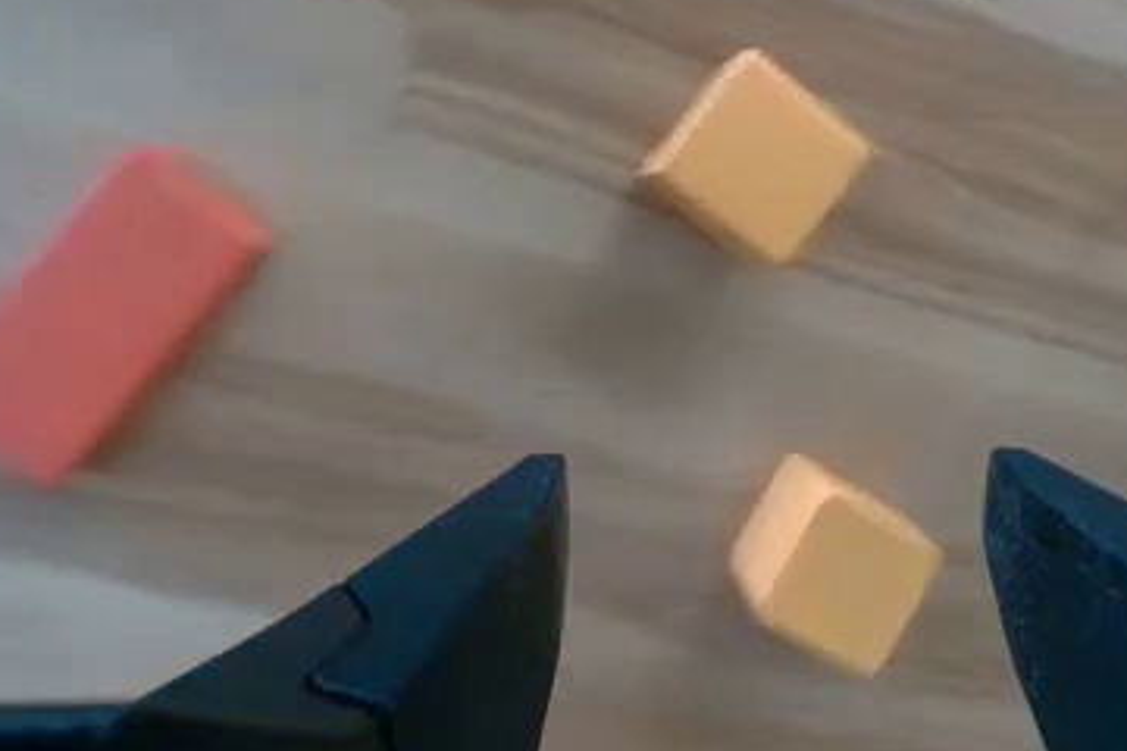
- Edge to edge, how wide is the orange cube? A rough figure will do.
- About 0.04m across.
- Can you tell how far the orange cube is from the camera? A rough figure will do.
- It's about 0.20m away.
